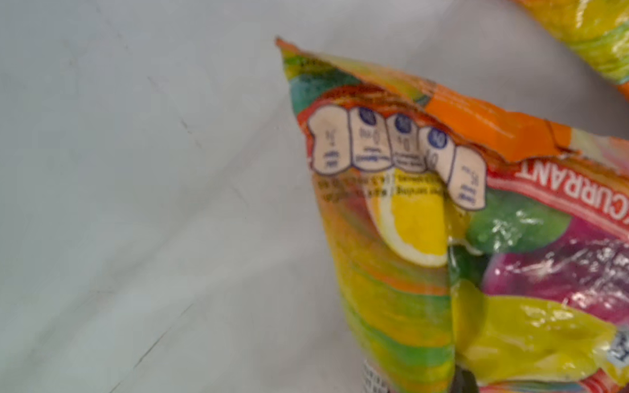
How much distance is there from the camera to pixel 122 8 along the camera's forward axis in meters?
0.114

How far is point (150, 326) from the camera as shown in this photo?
144 mm

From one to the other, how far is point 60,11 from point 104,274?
0.072 metres

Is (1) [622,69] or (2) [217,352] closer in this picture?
(1) [622,69]

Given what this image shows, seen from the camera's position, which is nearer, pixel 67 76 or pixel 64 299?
pixel 67 76

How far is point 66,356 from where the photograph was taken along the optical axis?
5.99 inches

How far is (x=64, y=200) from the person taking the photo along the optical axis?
13.4 cm

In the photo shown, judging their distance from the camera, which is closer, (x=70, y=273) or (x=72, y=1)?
(x=72, y=1)

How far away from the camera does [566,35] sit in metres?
0.078

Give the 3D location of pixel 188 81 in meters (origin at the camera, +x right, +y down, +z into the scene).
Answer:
(-0.033, -0.030, 0.116)

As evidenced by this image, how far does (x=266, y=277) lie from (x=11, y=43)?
3.55 inches

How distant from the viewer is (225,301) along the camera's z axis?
0.449 ft

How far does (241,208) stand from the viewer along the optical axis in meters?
0.126

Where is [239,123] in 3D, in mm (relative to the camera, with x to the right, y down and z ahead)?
(-20, -20, 117)

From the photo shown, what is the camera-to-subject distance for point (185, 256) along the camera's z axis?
0.439 ft

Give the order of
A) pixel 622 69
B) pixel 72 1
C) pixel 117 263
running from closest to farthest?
pixel 622 69 < pixel 72 1 < pixel 117 263

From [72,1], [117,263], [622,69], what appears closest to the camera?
[622,69]

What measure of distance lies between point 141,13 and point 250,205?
5.6 centimetres

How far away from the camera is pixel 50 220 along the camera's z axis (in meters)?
0.137

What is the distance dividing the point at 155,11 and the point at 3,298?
9.9 centimetres

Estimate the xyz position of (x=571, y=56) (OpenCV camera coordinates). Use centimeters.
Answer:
(7.0, -3.6, 9.1)
